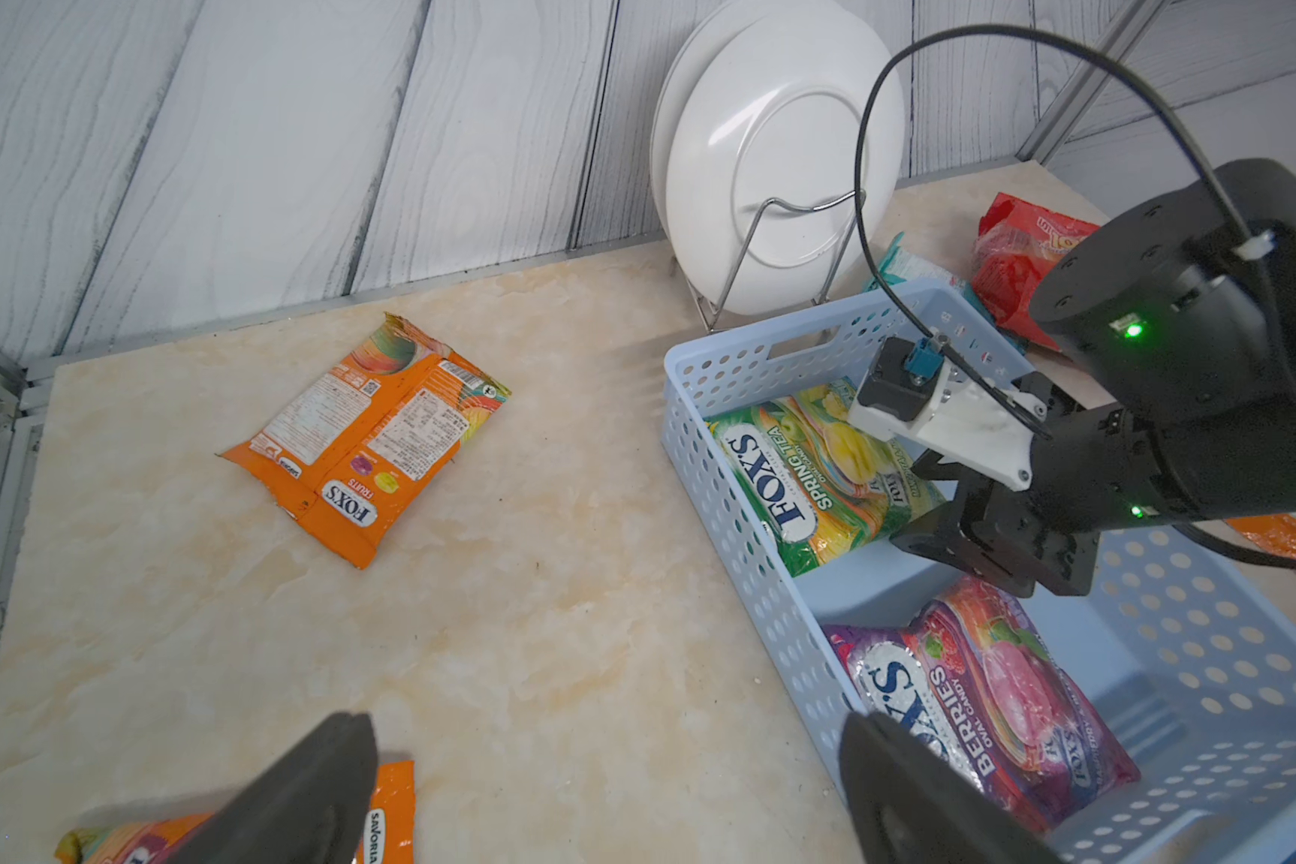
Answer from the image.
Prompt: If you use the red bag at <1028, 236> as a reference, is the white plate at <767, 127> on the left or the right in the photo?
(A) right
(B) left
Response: B

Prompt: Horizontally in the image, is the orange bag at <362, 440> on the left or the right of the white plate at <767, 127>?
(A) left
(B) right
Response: A

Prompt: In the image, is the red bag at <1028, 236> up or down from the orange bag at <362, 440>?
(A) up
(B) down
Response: A

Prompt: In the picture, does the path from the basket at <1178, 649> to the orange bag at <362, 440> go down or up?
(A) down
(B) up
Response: B

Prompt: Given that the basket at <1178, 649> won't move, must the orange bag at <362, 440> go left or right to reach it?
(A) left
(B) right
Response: B

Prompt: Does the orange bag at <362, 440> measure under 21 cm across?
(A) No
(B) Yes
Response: B

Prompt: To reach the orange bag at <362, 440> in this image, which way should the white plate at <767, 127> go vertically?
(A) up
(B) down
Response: B

